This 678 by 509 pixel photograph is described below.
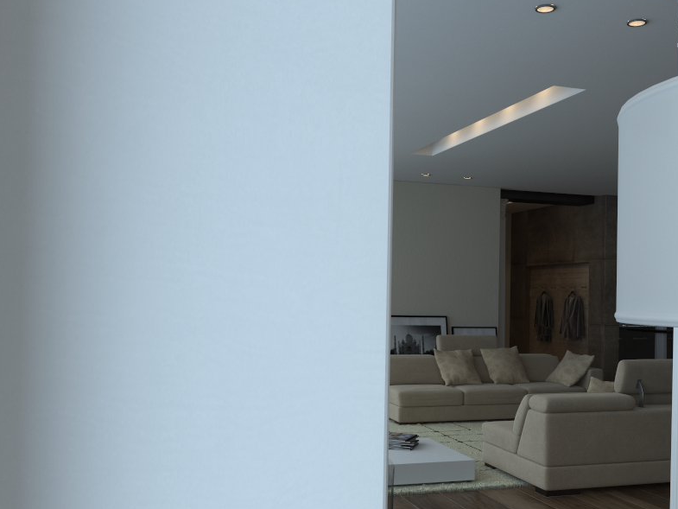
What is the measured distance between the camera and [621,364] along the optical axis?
5725 mm

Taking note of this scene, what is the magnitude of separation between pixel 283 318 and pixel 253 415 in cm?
8

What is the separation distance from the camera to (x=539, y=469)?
5359 millimetres

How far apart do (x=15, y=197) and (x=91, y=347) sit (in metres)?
0.12

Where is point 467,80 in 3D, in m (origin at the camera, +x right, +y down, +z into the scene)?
(0.95, -1.28, 5.67)

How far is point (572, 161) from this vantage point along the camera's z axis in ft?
28.8

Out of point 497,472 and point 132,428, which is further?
point 497,472

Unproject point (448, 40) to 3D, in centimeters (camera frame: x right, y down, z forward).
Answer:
(68, -133, 479)

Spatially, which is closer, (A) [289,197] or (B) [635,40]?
(A) [289,197]

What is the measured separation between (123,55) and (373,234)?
0.24 m

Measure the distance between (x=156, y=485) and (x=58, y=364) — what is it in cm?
12

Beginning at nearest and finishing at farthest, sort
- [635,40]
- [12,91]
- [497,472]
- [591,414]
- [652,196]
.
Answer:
[12,91]
[652,196]
[635,40]
[591,414]
[497,472]

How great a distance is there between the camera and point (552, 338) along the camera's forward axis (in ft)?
42.5

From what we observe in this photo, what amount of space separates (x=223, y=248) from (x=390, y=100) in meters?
0.19

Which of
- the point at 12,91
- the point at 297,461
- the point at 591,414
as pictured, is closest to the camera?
the point at 12,91

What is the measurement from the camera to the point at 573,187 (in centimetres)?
1089

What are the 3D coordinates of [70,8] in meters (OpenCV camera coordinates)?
(-0.20, -0.19, 0.60)

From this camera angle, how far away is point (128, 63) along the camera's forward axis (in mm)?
606

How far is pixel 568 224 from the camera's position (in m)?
12.4

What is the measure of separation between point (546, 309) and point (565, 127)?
651cm

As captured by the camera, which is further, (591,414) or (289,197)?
(591,414)

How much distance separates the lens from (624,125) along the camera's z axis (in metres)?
1.27

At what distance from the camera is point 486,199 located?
11.0m
